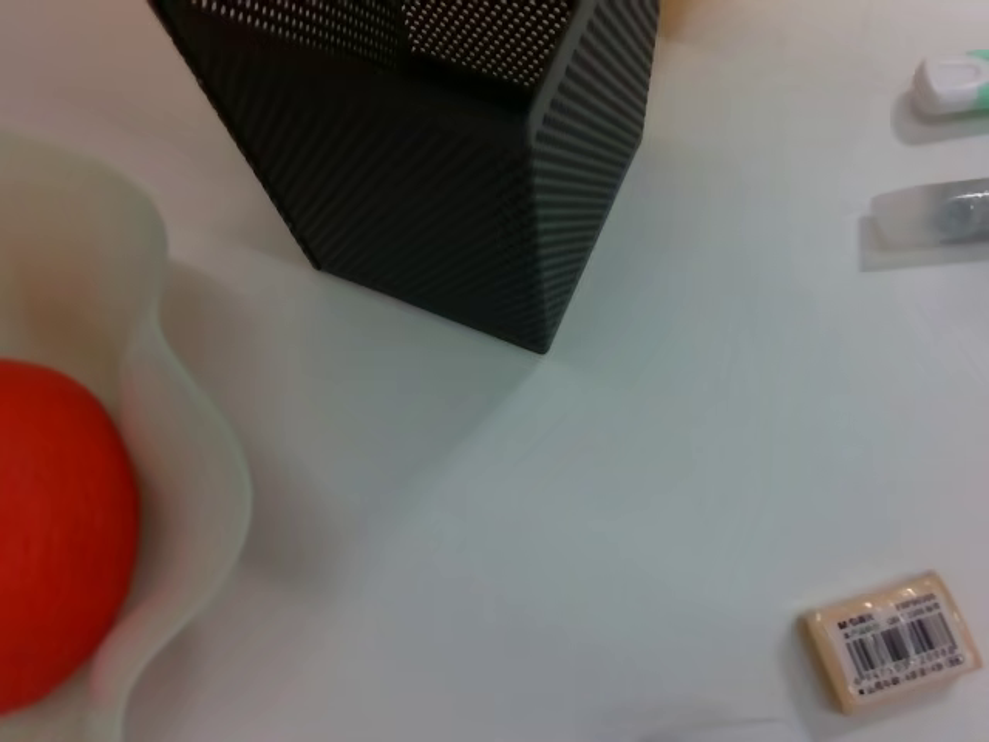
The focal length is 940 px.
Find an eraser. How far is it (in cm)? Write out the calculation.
Pixel: (890, 642)
Edges: (822, 665), (963, 620)
Span in pixels = √((963 − 822)² + (665 − 620)²) = 148 px
Physical span ≈ 3.3 cm
Depth = focal length × physical span ÷ span in pixels = 940 × 3.3 ÷ 148 = 21.0 cm
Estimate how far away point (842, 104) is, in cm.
26.3
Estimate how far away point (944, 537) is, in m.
0.222
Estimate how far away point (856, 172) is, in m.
0.256
